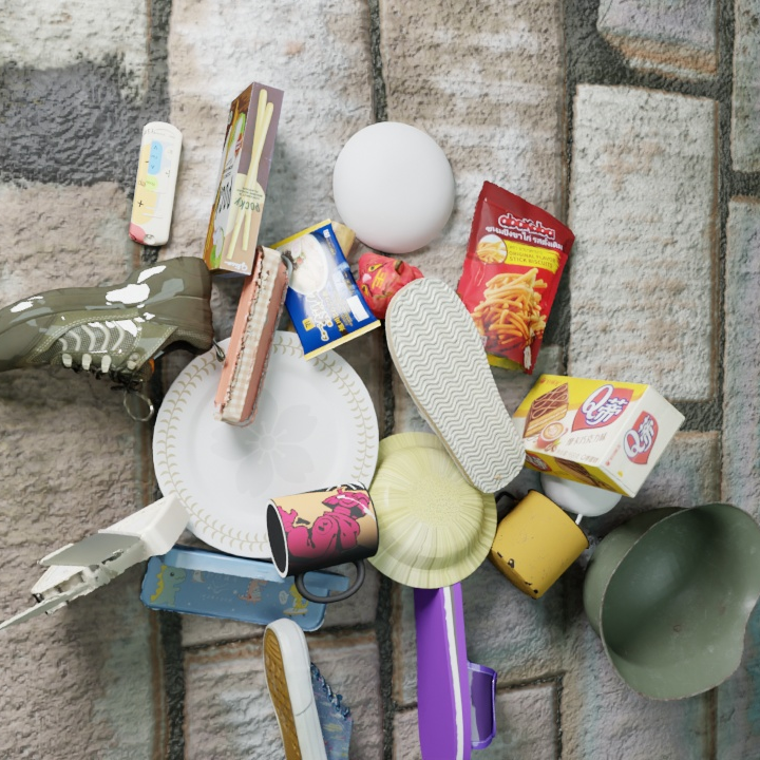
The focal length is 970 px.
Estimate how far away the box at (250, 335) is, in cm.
98.9
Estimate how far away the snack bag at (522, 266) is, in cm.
117.3
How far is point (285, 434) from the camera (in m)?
1.03
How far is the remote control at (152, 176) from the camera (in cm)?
100.0
